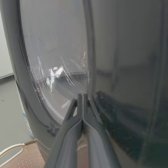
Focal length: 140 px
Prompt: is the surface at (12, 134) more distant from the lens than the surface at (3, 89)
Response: No

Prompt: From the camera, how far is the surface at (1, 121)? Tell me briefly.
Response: 69.1 cm or so.

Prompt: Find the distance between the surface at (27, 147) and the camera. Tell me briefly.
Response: Around 40.4 cm.

